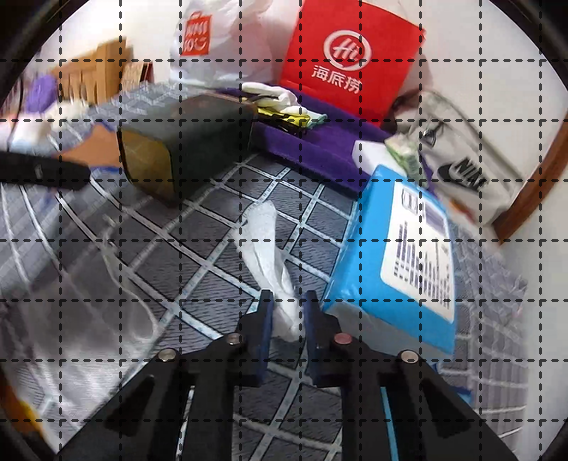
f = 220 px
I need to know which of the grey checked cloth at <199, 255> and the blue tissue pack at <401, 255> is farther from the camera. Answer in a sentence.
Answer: Of the grey checked cloth at <199, 255> and the blue tissue pack at <401, 255>, the one farther from the camera is the grey checked cloth.
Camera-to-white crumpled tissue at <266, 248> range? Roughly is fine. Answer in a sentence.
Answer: The distance from the camera to the white crumpled tissue at <266, 248> comes out to 14 cm.
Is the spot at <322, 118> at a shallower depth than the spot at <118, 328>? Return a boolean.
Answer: False
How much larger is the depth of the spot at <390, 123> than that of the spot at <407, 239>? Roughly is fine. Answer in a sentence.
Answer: In this image, the spot at <390, 123> is behind the spot at <407, 239> by roughly 23 cm.
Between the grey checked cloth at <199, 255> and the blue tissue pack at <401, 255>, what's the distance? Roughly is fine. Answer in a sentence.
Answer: From the grey checked cloth at <199, 255> to the blue tissue pack at <401, 255> it is 13 cm.
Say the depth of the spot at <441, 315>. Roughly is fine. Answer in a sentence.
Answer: Seen from the camera, the spot at <441, 315> lies at a depth of 10 cm.
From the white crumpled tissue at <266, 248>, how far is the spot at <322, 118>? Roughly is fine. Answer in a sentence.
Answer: A straight line from the white crumpled tissue at <266, 248> to the spot at <322, 118> would be 31 cm long.
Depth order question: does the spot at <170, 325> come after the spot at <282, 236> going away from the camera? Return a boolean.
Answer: False
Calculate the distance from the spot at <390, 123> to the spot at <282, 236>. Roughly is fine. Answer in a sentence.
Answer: The direct distance between the spot at <390, 123> and the spot at <282, 236> works out to 37 cm.
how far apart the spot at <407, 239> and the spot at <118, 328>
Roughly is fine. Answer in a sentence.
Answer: Measured in 3D, the distance from the spot at <407, 239> to the spot at <118, 328> is 19 cm.
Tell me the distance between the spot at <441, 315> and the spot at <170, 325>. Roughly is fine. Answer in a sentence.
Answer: The estimated distance from the spot at <170, 325> to the spot at <441, 315> is 16 cm.
